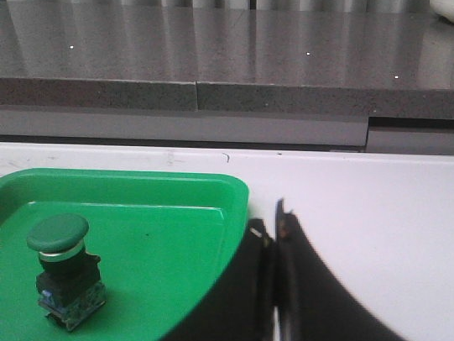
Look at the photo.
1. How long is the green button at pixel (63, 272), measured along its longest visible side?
approx. 8.2 cm
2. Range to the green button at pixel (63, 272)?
approx. 28.4 cm
